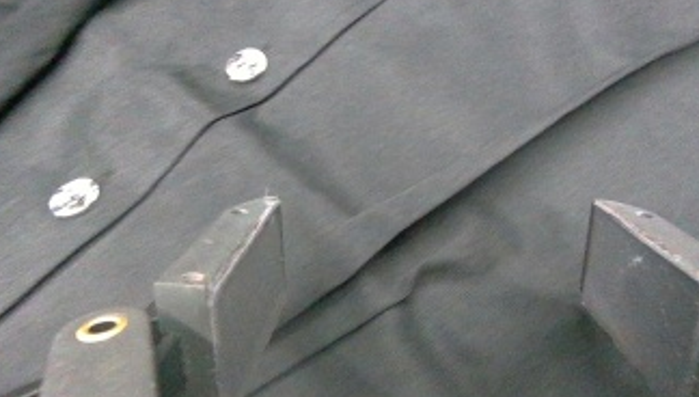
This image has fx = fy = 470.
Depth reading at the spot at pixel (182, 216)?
It's about 5.3 in away.

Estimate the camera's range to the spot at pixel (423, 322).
The camera is 4.4 in from the spot at pixel (423, 322).

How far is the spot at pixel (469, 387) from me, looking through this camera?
Maybe 4.1 in.

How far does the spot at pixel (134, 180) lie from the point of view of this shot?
The spot at pixel (134, 180) sits about 5.6 in away.

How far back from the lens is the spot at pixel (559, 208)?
4.8 in, roughly.

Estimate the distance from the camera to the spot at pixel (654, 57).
The depth is 5.7 in.

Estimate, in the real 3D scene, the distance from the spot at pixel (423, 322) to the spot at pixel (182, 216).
I'd say 2.8 in.

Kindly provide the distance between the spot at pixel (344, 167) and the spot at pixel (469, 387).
2.6 in or so.

